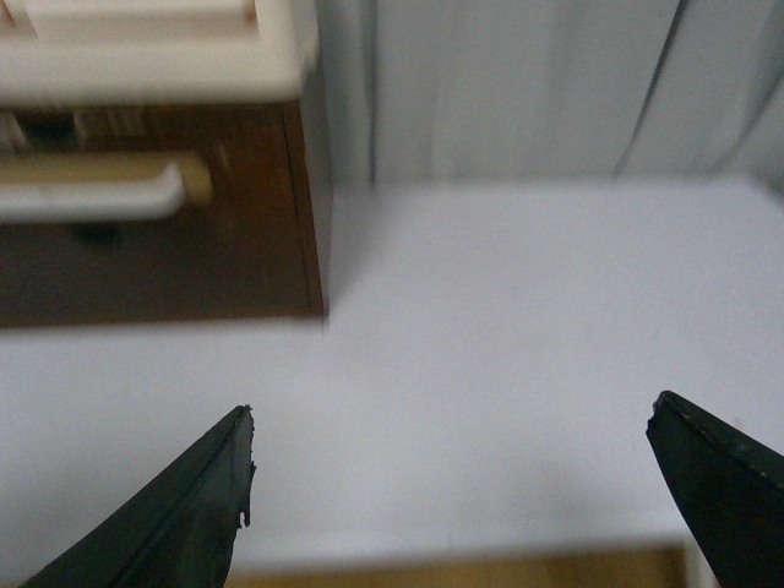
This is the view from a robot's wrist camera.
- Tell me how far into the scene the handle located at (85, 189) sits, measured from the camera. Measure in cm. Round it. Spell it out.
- Thirty-three centimetres.
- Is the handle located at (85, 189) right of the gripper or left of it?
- Left.
